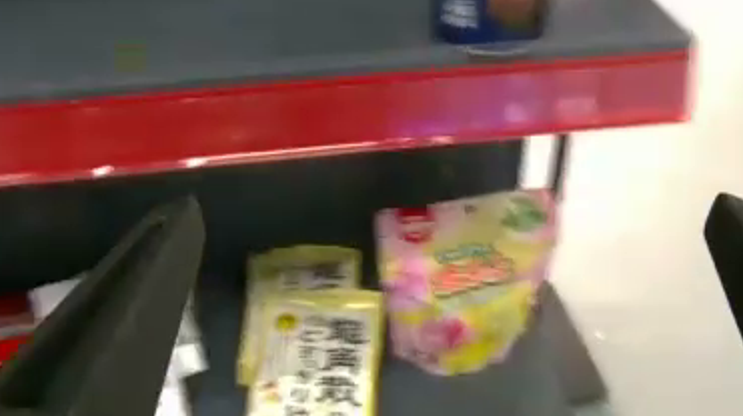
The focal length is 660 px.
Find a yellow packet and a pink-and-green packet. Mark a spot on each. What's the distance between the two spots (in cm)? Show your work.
Yellow packet: pixel (307, 371), depth ≈ 68.5 cm
Pink-and-green packet: pixel (461, 281), depth ≈ 63.5 cm
Difference in the image plane ≈ 18.3 cm
Depth difference = 68.5 - 63.5 = 5.0 cm
Straight-line distance = √(difference in the image plane² + depth difference²) = √(18.3² + 5.0²) = 19.0 cm
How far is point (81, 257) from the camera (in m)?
0.796
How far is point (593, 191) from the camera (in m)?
1.764
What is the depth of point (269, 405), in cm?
65.6
